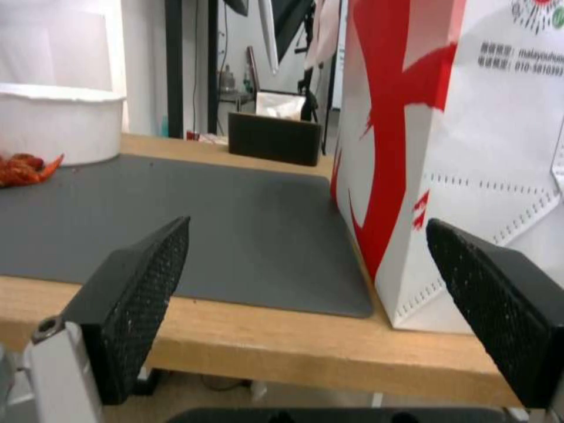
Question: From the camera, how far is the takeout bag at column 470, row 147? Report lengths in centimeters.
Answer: It's 17.6 centimeters away.

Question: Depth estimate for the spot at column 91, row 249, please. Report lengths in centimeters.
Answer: Roughly 28.1 centimeters from the viewpoint.

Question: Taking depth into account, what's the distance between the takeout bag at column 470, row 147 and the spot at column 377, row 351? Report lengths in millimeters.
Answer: I get 114 millimeters.

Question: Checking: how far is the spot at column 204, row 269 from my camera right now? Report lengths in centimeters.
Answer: That's 26.7 centimeters.

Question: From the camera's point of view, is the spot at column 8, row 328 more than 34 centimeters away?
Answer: No.

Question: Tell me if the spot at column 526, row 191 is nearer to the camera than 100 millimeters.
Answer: No.

